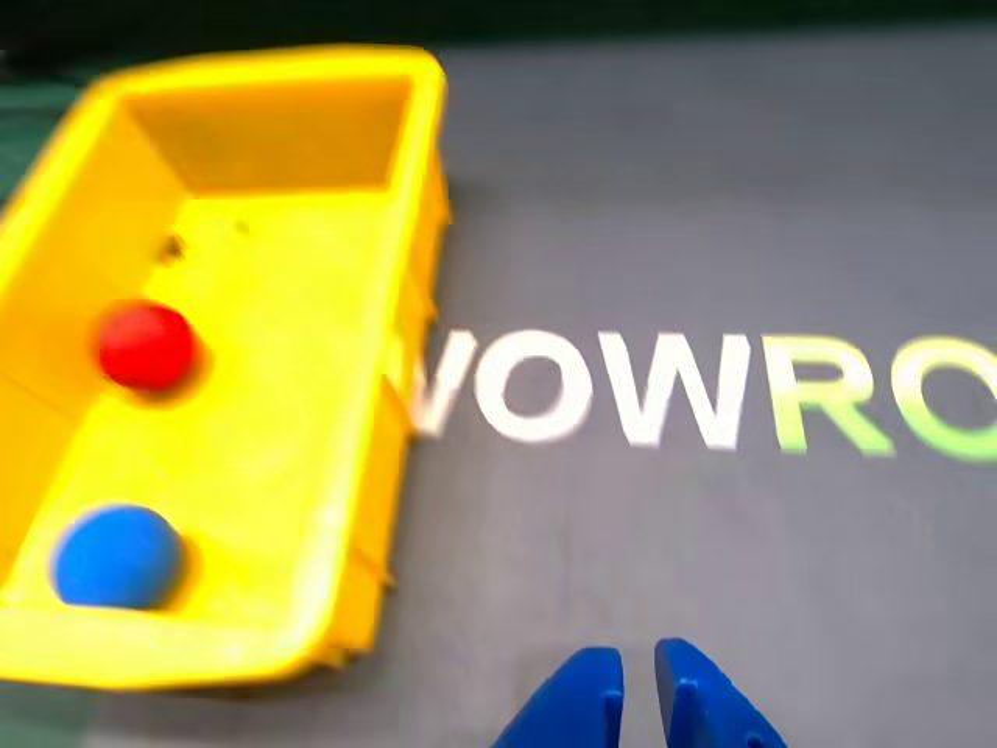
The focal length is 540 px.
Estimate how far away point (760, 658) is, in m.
0.172
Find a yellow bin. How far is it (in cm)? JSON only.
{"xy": [257, 194], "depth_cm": 28.2}
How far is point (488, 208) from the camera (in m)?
0.276
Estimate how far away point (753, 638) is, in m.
0.175
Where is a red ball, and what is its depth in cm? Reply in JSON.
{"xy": [147, 346], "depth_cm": 21.5}
